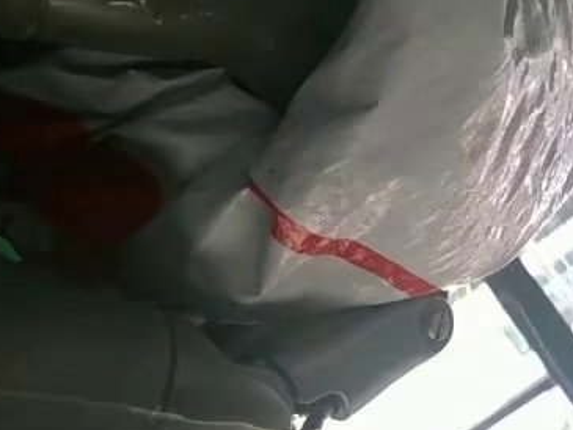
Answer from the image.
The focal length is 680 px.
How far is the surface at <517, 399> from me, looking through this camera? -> I'd say 248 cm.
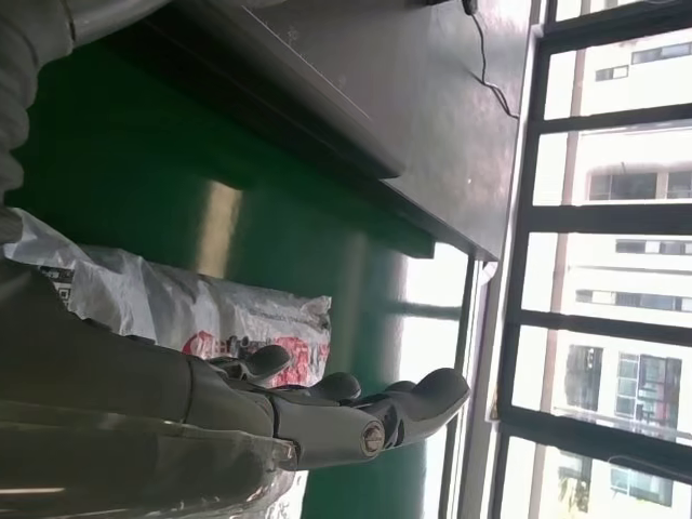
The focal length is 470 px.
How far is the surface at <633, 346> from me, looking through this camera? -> I'd say 223 cm.
